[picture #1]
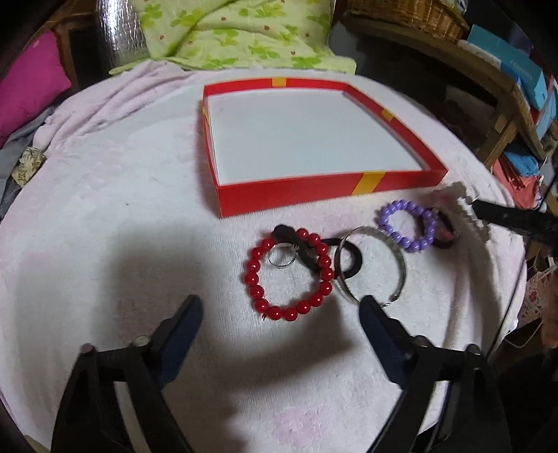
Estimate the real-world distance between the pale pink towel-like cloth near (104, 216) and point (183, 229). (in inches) 3.9
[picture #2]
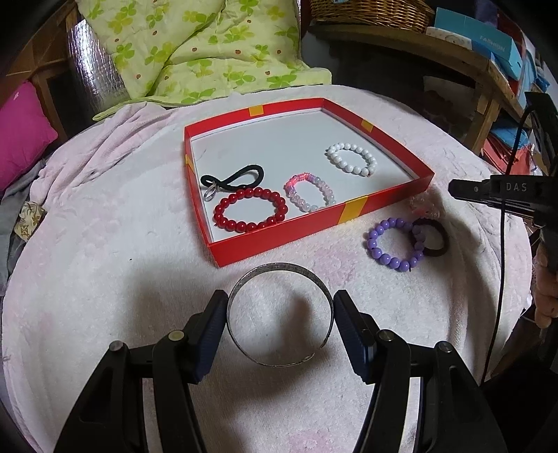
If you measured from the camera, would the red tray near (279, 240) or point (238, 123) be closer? red tray near (279, 240)
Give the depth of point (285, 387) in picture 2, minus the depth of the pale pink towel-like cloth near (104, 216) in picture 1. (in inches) -1.6
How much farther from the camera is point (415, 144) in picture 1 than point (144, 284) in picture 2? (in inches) 2.4
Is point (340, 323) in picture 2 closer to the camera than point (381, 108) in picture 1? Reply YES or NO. YES.
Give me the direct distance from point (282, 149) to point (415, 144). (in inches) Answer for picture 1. 7.5
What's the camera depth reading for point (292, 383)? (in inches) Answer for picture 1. 4.3
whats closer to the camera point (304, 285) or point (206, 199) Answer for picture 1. point (304, 285)
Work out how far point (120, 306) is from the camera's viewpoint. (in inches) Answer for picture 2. 6.1
